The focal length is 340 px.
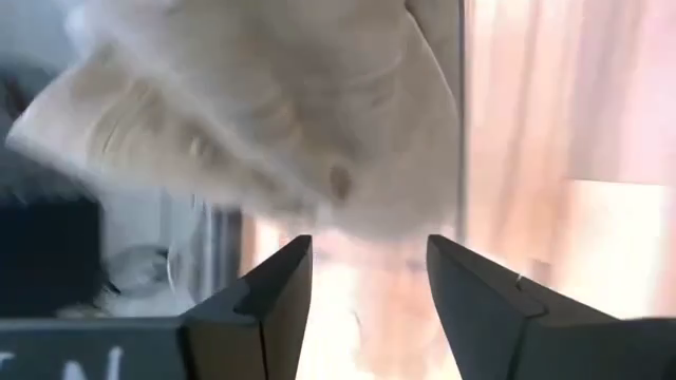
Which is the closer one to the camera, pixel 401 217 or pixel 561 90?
pixel 561 90

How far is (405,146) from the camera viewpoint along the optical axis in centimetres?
23.0

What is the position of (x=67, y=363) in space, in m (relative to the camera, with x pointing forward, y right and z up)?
(0.036, -0.029, -0.018)

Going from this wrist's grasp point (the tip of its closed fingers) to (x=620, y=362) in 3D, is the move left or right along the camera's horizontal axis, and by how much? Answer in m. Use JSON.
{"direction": "right", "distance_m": 0.024}

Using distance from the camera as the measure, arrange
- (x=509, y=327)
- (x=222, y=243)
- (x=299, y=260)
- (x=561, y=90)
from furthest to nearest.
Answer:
1. (x=222, y=243)
2. (x=561, y=90)
3. (x=299, y=260)
4. (x=509, y=327)

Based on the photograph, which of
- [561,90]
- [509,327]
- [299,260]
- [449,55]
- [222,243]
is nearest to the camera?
[509,327]

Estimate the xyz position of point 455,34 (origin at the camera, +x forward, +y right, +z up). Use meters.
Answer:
(0.214, 0.072, 0.100)

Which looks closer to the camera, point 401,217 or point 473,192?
point 473,192

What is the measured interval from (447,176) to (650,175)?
0.335 feet

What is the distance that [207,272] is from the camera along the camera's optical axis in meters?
0.313

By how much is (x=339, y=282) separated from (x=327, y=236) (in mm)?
36

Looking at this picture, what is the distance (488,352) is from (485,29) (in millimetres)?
198

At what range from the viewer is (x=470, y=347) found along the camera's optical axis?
3.09 inches

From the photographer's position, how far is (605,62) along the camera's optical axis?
0.180 m

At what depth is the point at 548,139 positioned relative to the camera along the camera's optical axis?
0.638 feet

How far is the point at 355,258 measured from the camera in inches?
10.13

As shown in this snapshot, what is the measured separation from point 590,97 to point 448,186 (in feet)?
0.295

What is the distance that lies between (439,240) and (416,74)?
15.4cm

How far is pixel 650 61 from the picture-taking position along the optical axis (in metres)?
0.172

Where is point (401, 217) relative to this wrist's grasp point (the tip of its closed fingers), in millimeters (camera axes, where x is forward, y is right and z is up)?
(126, 32, 2)

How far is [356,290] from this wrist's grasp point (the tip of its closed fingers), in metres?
0.159

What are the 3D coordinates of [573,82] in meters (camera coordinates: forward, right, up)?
(0.187, 0.128, 0.061)

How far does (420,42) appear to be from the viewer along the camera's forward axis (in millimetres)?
219

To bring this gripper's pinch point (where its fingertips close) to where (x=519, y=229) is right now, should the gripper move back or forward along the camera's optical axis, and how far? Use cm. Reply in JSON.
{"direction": "forward", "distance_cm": 9.5}

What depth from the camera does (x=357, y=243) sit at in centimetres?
25.5

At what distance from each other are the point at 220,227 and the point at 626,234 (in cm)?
28.5

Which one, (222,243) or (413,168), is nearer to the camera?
(413,168)
